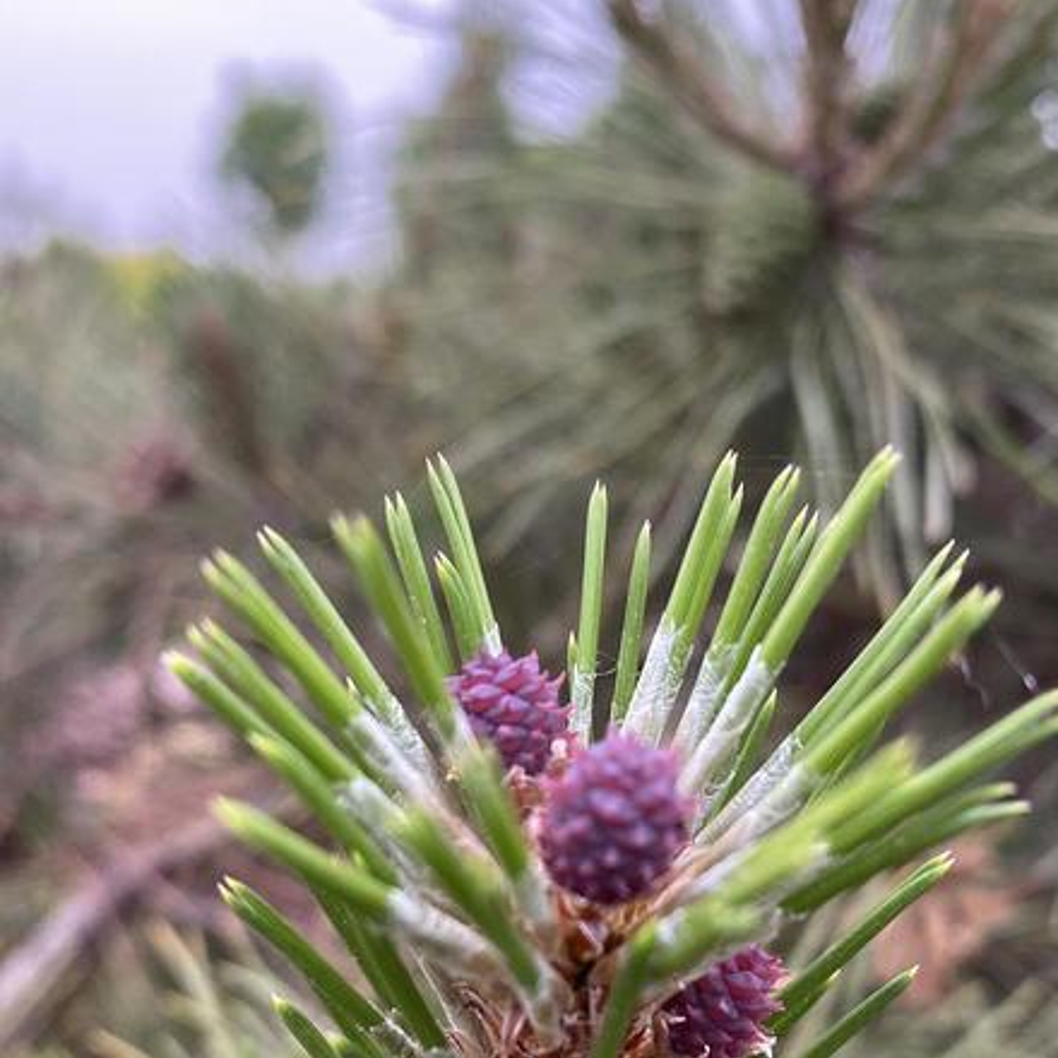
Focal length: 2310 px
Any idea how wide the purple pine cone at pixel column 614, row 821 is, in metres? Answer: 0.01 metres.
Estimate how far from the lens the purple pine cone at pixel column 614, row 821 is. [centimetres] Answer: 17 centimetres.
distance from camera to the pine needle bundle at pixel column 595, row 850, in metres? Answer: 0.17 metres.
